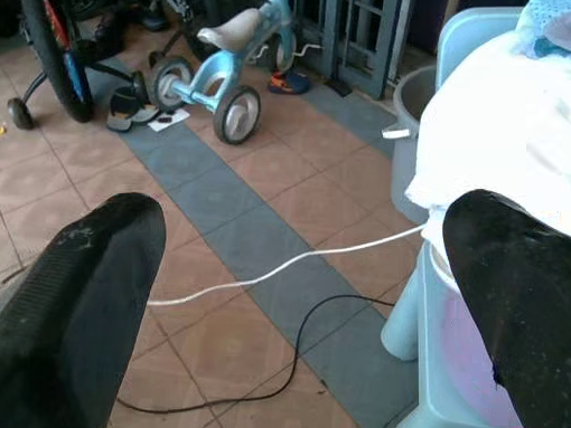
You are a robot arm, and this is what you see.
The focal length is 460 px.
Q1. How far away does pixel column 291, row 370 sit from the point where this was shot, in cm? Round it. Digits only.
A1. 92

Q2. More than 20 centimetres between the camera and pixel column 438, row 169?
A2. Yes.

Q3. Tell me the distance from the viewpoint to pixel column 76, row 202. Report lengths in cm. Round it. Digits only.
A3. 120

